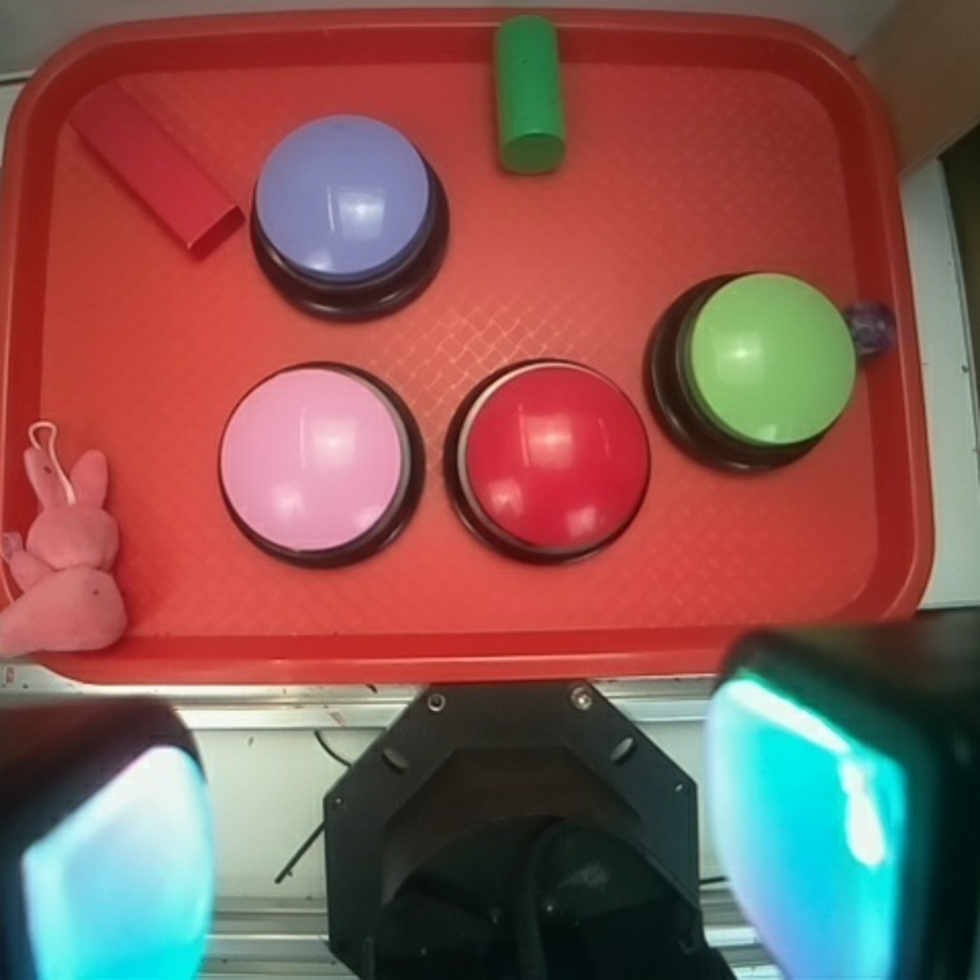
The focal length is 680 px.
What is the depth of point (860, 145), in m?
0.30
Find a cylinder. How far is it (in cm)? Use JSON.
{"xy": [531, 92], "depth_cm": 29.3}
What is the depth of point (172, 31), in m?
0.30
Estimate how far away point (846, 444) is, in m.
0.31
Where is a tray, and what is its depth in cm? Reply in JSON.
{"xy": [454, 635], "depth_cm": 29.8}
